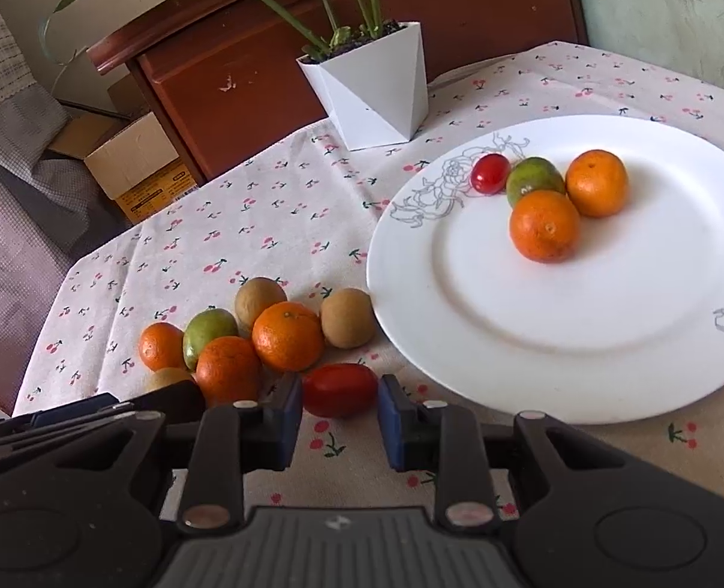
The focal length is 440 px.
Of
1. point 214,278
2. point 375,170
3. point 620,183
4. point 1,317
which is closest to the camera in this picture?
point 620,183

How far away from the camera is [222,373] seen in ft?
0.58

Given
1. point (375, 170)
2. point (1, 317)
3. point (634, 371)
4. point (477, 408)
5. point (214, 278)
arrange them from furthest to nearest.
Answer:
point (1, 317) → point (375, 170) → point (214, 278) → point (477, 408) → point (634, 371)

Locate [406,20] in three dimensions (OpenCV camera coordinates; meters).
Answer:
(0.045, -0.253, 0.358)

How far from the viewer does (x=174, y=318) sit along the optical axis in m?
0.26

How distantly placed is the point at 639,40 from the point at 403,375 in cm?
42.0

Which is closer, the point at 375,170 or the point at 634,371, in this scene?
the point at 634,371

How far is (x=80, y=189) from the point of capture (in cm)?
47.0

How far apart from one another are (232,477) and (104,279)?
33.8 centimetres

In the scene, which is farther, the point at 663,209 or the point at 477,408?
the point at 663,209

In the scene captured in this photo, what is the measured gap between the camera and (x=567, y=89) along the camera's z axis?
307mm

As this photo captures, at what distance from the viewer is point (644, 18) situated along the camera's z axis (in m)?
0.31

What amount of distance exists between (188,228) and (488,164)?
0.25 m

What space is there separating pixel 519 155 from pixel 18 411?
377 mm

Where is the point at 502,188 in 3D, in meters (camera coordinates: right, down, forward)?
(0.076, -0.056, 0.227)

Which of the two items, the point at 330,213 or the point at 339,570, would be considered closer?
the point at 339,570

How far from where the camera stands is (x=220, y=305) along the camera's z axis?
0.26 meters

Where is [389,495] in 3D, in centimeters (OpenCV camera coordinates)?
(1.0, 6.9, 14.3)

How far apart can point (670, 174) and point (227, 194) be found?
340 millimetres

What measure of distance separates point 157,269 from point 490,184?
0.808 feet

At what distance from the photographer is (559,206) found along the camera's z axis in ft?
0.56

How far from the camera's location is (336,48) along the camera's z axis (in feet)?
0.97

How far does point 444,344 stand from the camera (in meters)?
0.17
